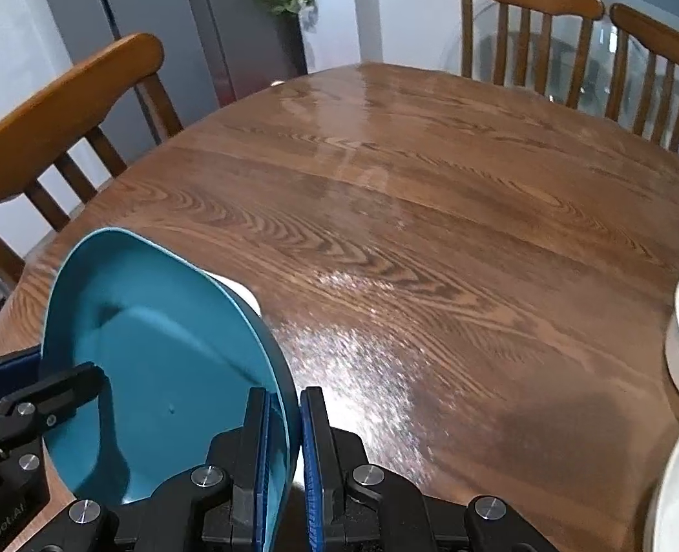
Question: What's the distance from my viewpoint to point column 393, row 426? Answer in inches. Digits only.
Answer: 8.6

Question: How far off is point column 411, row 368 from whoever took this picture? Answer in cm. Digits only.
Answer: 24.3

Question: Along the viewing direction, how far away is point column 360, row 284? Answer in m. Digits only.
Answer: 0.289

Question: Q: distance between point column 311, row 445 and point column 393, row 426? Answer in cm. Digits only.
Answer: 14.1

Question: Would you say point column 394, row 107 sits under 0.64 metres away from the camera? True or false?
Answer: true

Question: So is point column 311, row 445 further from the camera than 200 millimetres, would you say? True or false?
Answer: false

